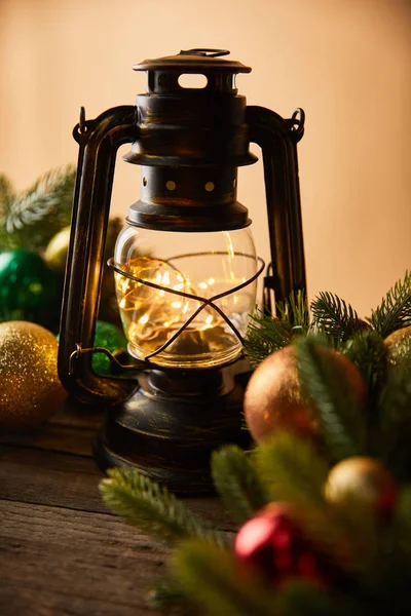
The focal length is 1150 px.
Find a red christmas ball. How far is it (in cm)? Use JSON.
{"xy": [281, 548], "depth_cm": 48.0}
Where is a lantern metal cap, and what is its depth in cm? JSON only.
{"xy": [194, 62], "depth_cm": 60.6}
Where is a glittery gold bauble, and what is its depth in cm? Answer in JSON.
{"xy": [289, 394], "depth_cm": 54.4}
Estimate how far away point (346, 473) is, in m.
0.477
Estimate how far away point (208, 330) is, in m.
0.697
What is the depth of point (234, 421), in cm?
66.2
